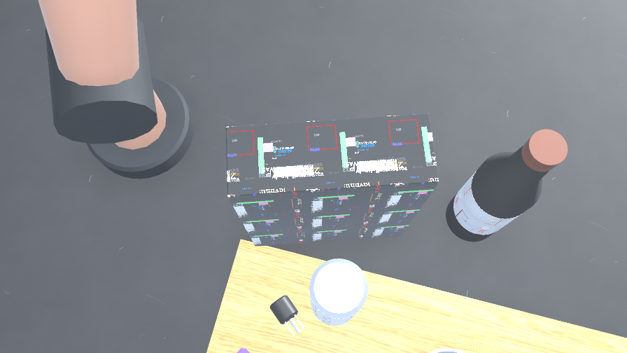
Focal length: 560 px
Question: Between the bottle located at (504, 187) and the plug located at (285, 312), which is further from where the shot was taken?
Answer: the plug

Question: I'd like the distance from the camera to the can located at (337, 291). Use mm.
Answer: roughly 502 millimeters

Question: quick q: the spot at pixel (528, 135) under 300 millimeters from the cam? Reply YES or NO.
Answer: NO

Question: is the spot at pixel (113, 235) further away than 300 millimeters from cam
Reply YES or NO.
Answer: YES

